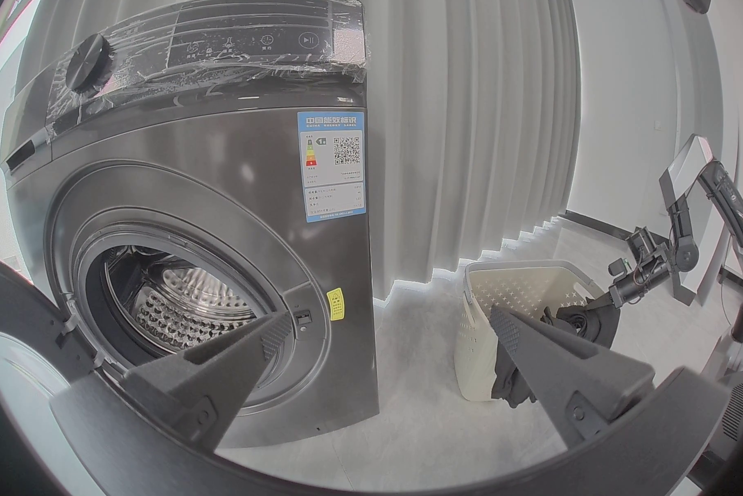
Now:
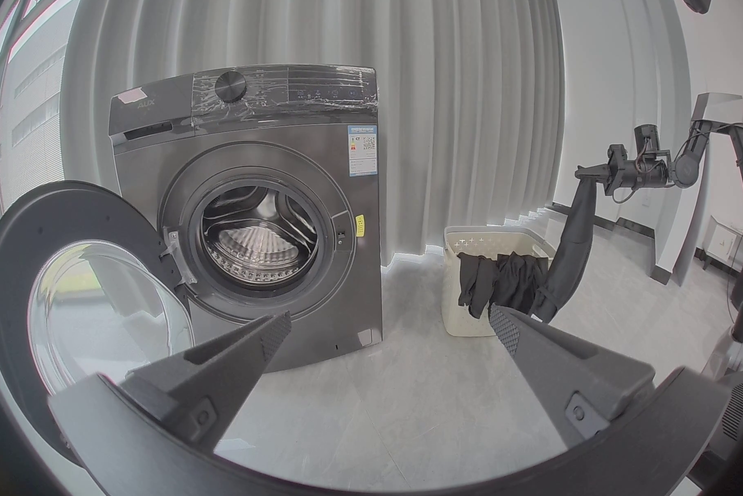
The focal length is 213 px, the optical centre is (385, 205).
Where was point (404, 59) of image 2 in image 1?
[408, 36]
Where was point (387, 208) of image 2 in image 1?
[385, 231]
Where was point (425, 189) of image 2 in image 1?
[433, 204]
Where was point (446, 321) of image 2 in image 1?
[461, 380]
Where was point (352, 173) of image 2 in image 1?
[312, 215]
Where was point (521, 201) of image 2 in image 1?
[537, 210]
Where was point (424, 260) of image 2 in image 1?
[430, 289]
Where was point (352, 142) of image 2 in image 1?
[309, 149]
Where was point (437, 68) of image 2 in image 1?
[450, 49]
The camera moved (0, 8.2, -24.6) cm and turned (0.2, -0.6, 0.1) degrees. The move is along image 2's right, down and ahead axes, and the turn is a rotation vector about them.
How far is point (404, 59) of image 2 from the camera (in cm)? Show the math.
Match in image 1: (408, 36)
Lens distortion: too large to triangulate
Estimated depth ≈ 90.5 cm
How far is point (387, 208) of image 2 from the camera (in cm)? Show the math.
Match in image 1: (385, 231)
Lens distortion: small
Corrected for the turn = (385, 231) rotated by (-0.2, 0.6, -0.1) degrees = (387, 232)
Parallax in y = 232 - 208 = 24 px
Pixels from centre = 232 - 205 = 27 px
Depth = (focal length * move down - pixels from centre * move ahead) / parallax = (213 * 8.2 - 27 * (-24.6)) / 24 = (1746.6 - (-664.2)) / 24 = 2410.8 / 24 = 100.5 cm
